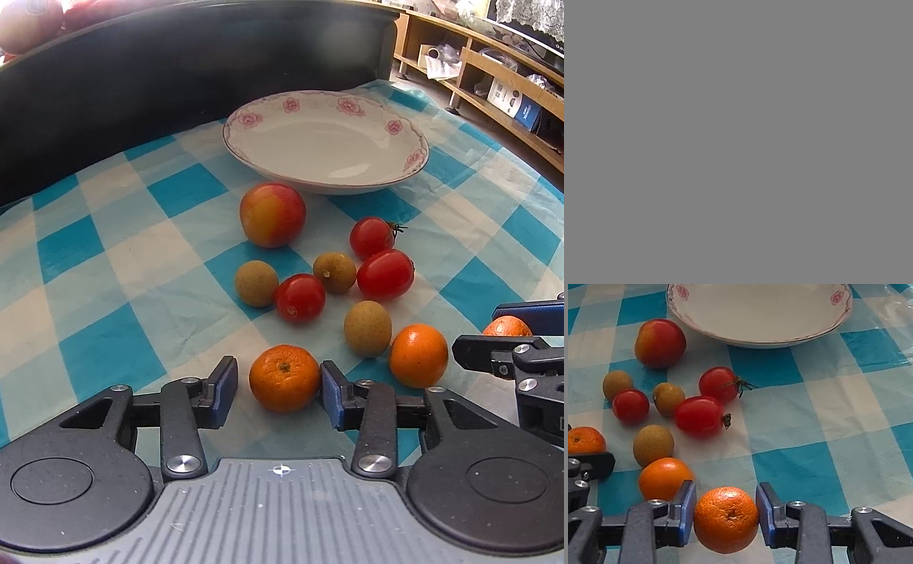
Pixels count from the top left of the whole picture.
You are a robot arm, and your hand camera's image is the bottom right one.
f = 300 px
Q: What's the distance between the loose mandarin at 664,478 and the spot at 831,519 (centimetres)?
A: It's about 10.3 cm.
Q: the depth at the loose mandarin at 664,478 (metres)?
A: I'd say 0.167 m.
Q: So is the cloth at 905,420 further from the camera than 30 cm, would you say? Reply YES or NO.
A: NO.
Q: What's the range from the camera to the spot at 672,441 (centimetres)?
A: The camera is 19.7 cm from the spot at 672,441.
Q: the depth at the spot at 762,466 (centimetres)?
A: About 20.1 cm from the camera.
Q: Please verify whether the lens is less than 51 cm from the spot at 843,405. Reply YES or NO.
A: YES.
